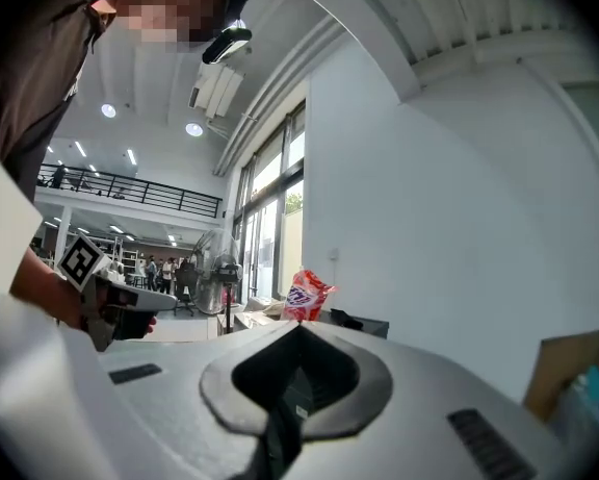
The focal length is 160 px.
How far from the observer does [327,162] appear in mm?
1467

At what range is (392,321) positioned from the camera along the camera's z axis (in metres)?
0.807

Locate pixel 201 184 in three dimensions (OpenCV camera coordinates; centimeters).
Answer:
(-348.7, -197.4, 496.0)

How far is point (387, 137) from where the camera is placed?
986 mm

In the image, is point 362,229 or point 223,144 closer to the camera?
point 362,229

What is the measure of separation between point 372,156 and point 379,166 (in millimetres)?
111

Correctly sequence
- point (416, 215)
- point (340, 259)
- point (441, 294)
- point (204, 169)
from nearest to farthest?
1. point (441, 294)
2. point (416, 215)
3. point (340, 259)
4. point (204, 169)

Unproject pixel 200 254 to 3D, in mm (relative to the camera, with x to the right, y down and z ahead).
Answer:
(-834, 117, 1198)

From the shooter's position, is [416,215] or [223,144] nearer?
[416,215]

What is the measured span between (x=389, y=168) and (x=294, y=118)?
10.036ft

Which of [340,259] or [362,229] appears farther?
[340,259]

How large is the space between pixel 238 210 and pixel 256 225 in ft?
5.121

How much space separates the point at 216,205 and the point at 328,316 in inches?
228.15

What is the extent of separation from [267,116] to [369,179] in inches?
139.34

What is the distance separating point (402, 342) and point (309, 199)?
1.442 meters

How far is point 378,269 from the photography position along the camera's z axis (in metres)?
0.950

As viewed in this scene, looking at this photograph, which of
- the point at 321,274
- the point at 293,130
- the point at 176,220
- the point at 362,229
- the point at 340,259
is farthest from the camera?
the point at 176,220

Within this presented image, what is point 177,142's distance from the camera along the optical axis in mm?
4235

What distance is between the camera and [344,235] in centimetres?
119.9

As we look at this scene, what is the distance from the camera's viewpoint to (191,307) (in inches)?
125.52

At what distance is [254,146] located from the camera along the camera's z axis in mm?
4088

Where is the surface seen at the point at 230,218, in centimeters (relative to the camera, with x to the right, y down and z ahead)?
(-214.1, -68.5, 465.3)

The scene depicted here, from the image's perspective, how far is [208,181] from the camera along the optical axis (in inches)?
201.73
